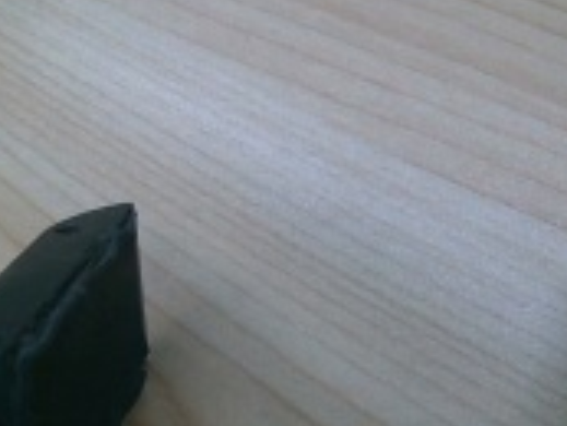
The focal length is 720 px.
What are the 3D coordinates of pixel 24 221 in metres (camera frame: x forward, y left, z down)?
(0.118, 0.041, 0.001)

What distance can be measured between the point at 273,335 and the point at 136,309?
0.027 meters

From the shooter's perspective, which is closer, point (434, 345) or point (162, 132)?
point (434, 345)

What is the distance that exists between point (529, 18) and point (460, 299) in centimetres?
5.9

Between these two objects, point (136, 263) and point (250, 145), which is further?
point (250, 145)

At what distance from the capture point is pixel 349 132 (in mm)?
122

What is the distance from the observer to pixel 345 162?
0.392 ft

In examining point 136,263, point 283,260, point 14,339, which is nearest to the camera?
point 14,339

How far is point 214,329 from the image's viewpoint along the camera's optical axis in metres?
0.108

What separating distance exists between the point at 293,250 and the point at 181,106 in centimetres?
3.4

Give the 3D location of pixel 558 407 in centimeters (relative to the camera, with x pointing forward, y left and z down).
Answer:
(9.9, -3.9, 2.8)

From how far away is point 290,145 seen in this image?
0.398 ft

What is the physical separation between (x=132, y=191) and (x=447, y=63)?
0.060 metres

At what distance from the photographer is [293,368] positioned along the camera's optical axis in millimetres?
104

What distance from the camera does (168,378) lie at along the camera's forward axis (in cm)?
10.5

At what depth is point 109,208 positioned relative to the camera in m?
0.088

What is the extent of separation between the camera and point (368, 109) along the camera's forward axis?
0.124 meters

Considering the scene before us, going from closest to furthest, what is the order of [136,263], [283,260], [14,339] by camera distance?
[14,339], [136,263], [283,260]

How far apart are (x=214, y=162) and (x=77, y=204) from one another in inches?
0.92

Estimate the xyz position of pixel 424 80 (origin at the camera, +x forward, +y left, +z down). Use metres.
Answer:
(0.126, -0.025, -0.024)

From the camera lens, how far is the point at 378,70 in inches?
5.03

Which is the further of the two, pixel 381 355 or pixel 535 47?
pixel 535 47
